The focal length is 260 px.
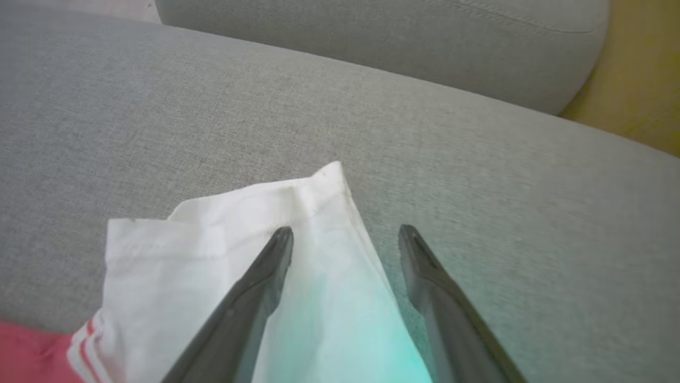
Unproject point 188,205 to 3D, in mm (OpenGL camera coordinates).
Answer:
(-74, 4, -127)

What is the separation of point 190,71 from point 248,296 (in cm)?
15.9

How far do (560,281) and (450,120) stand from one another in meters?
0.105

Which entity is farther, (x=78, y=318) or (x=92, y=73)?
(x=92, y=73)

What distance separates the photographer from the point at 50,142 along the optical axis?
5.48 inches

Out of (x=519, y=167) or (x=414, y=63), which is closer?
(x=519, y=167)

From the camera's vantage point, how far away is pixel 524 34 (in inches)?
10.24

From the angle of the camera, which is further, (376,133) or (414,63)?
(414,63)

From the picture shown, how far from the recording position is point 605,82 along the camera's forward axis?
0.295m

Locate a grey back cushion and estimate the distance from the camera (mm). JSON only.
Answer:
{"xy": [399, 43], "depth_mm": 286}

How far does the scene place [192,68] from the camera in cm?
16.5

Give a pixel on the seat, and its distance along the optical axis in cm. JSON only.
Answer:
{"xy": [477, 186], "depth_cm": 14.2}

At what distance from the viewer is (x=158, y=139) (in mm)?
142

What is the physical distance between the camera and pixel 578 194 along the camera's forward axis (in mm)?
145

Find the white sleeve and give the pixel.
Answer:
(239, 240)

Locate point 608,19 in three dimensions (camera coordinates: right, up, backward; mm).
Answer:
(288, 206, -259)

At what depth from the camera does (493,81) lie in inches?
11.66

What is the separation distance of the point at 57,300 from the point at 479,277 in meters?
0.196

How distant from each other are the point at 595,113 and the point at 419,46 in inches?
9.24

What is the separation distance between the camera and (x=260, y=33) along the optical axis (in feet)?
1.020
